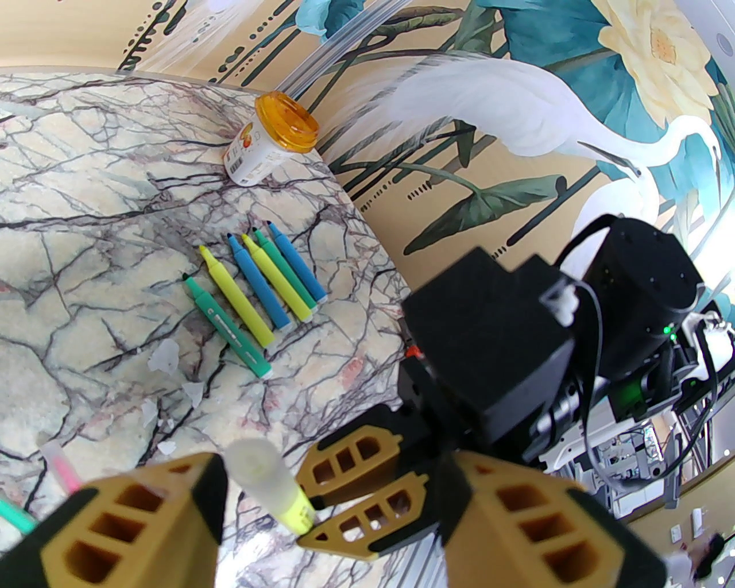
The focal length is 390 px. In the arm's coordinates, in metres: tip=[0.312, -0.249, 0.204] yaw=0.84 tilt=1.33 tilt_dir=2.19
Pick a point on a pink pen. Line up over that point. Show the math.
Pink pen: pixel (52, 452)
Going straight down, the gripper lands at: (120, 503)
Gap right in the image ≈ -0.054 m
Gap up in the image ≈ 0.016 m
Image right, in the arm's axes = (cos(yaw), sin(yaw)) = (cos(0.84), sin(0.84)) = (0.667, 0.745)
Image up, in the arm's axes = (-sin(yaw), cos(yaw)) = (-0.745, 0.667)
Move = gap right × image right + gap up × image up = -0.054 × (0.667, 0.745) + 0.016 × (-0.745, 0.667) = (-0.048, -0.030) m
New position = tip + move = (0.312, -0.249) + (-0.048, -0.030) = (0.264, -0.279) m
Distance to move = √((-0.048)² + (-0.030)²) = 0.057 m
Lined up before moving (within 0.02 m)? 0.057 ≥ 0.02, so no
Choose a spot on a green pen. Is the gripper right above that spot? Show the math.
Green pen: pixel (208, 305)
Going straight down, the gripper lands at: (120, 503)
Gap right in the image ≈ 0.034 m
Gap up in the image ≈ 0.189 m
Image right, in the arm's axes = (cos(yaw), sin(yaw)) = (cos(0.84), sin(0.84)) = (0.667, 0.745)
Image up, in the arm's axes = (-sin(yaw), cos(yaw)) = (-0.745, 0.667)
Move = gap right × image right + gap up × image up = 0.034 × (0.667, 0.745) + 0.189 × (-0.745, 0.667) = (-0.118, 0.151) m
New position = tip + move = (0.312, -0.249) + (-0.118, 0.151) = (0.194, -0.098) m
Distance to move = √((-0.118)² + 0.151²) = 0.192 m
Lined up (within 0.02 m)? 0.192 ≥ 0.02, so no
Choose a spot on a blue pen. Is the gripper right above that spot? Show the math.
Blue pen: pixel (282, 242)
Going straight down, the gripper lands at: (120, 503)
Gap right in the image ≈ 0.106 m
Gap up in the image ≈ 0.330 m
Image right, in the arm's axes = (cos(yaw), sin(yaw)) = (cos(0.84), sin(0.84)) = (0.667, 0.745)
Image up, in the arm's axes = (-sin(yaw), cos(yaw)) = (-0.745, 0.667)
Move = gap right × image right + gap up × image up = 0.106 × (0.667, 0.745) + 0.330 × (-0.745, 0.667) = (-0.175, 0.299) m
New position = tip + move = (0.312, -0.249) + (-0.175, 0.299) = (0.137, 0.050) m
Distance to move = √((-0.175)² + 0.299²) = 0.346 m
Lined up (within 0.02 m)? 0.346 ≥ 0.02, so no
